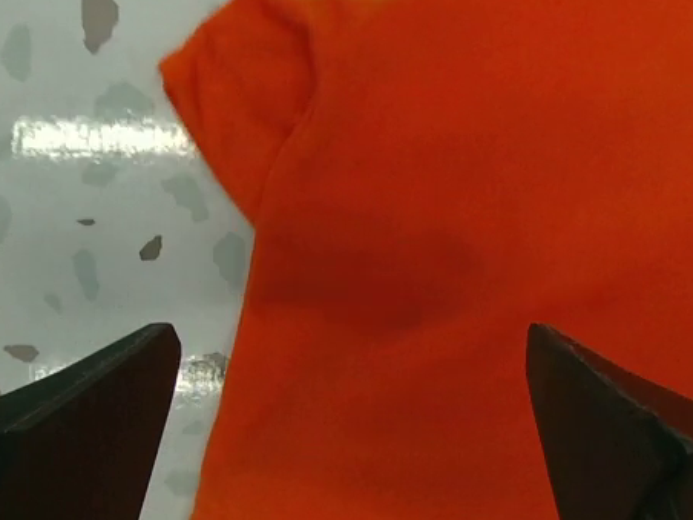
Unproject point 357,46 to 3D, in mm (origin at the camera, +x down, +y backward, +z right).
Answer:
(-71, -197, 4)

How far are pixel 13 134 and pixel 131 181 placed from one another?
41mm

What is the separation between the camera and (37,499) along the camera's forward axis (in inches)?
3.58

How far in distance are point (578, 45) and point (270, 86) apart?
0.108 m

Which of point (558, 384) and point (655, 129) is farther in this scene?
point (655, 129)

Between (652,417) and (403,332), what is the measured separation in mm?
135

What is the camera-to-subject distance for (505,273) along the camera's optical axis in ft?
0.698

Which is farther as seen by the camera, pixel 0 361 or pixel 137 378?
pixel 0 361

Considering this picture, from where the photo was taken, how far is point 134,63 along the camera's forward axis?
201mm

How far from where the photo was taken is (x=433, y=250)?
0.209 meters

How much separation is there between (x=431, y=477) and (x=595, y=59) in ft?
0.537

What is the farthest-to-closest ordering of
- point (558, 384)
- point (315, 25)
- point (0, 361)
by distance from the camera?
point (0, 361), point (315, 25), point (558, 384)

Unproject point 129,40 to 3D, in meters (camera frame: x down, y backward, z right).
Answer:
(-0.073, -0.199, -0.072)

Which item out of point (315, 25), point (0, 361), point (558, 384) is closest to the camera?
point (558, 384)

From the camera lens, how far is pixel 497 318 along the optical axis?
216 mm

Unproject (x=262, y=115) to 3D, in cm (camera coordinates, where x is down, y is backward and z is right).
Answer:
(-4.9, -20.3, -2.8)

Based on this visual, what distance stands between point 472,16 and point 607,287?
10.9 cm

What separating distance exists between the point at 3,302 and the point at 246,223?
88 mm

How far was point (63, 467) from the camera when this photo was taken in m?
0.098

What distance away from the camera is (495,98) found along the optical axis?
0.202m

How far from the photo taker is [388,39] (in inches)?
7.78

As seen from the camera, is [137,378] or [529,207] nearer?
[137,378]

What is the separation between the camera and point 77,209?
20.9 centimetres
